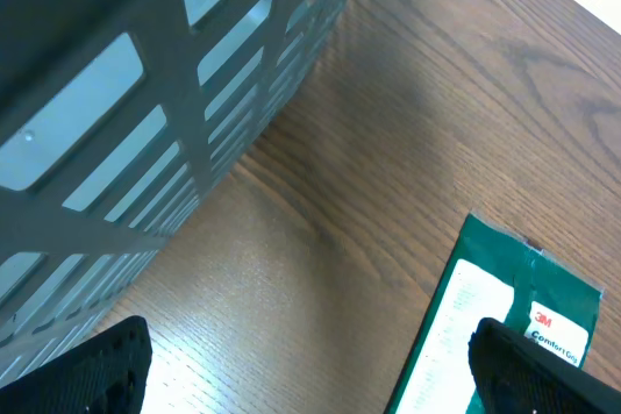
TCP correction for the grey basket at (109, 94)	left: 27 mm, up: 63 mm
depth reading for the grey basket	53 mm
viewer distance to the green pack	303 mm
